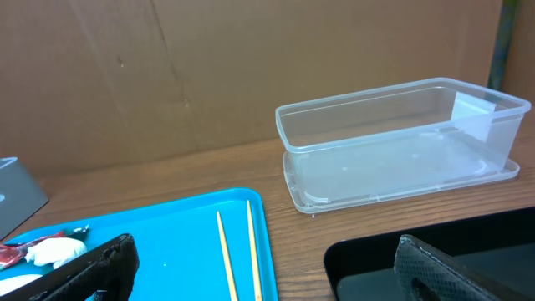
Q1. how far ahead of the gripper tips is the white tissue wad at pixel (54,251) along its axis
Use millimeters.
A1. About 190 millimeters

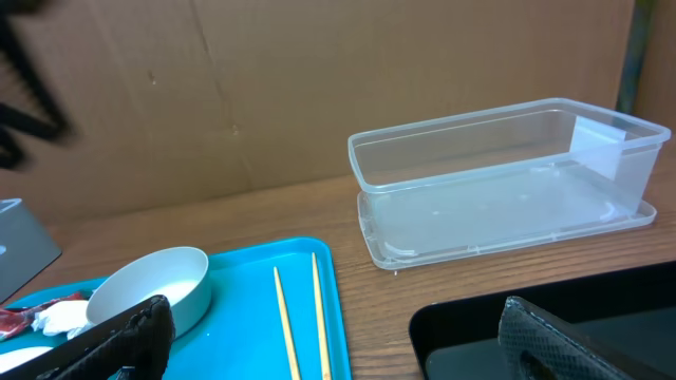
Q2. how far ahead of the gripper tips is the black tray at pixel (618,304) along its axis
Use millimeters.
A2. About 141 millimeters

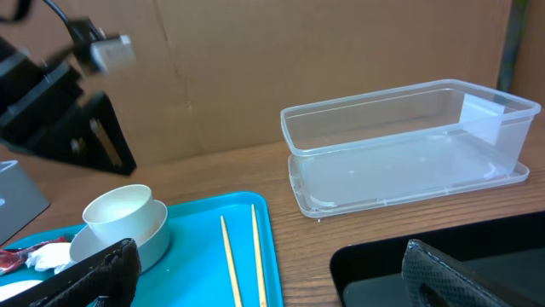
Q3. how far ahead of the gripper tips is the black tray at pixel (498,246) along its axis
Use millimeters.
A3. About 141 millimeters

